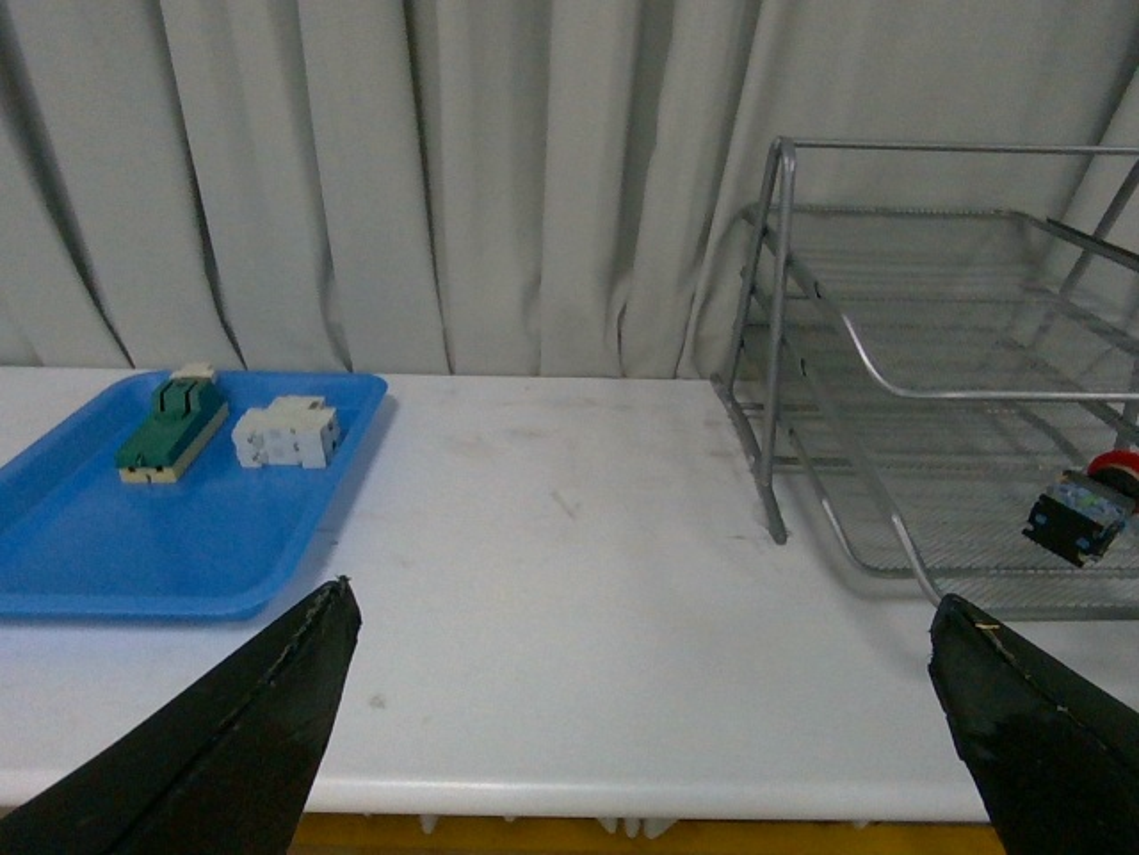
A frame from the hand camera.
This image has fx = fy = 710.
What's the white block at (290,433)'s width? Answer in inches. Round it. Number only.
3
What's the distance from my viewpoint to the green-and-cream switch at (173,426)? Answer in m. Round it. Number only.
0.59
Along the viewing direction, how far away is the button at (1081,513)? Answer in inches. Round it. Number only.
14
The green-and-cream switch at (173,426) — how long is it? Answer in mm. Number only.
118
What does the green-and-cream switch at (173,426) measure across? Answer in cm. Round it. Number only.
5
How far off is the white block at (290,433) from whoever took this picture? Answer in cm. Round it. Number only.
58
